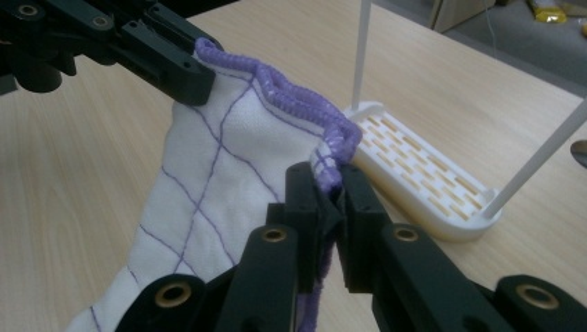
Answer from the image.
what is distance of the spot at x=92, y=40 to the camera 11.9 centimetres
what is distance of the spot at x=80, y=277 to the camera 23.7 centimetres
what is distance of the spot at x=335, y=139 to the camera 10.1 centimetres
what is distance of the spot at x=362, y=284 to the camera 7.7 centimetres
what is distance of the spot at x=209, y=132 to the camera 13.4 centimetres
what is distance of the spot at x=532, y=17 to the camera 170.1 centimetres
